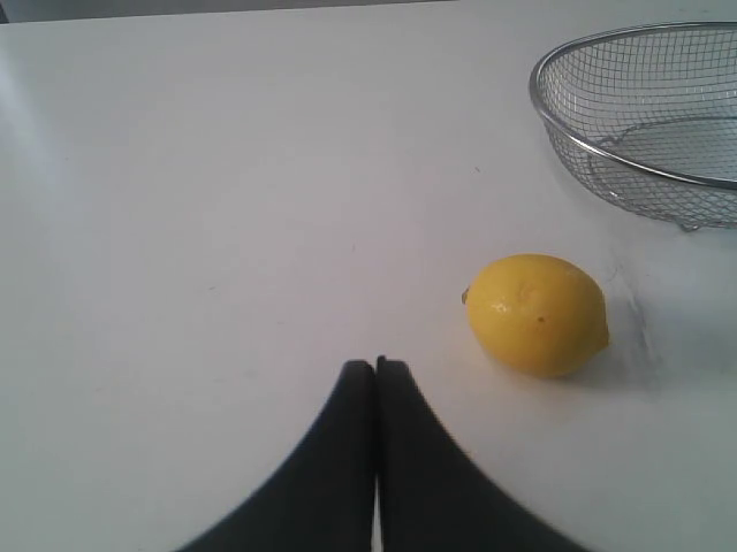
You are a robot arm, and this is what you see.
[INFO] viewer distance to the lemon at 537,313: 236 mm
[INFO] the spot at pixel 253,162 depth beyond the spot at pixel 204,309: 114 mm
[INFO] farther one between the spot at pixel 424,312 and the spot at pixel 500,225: The spot at pixel 500,225
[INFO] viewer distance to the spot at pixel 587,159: 343 mm
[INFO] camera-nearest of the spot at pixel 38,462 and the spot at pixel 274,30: The spot at pixel 38,462
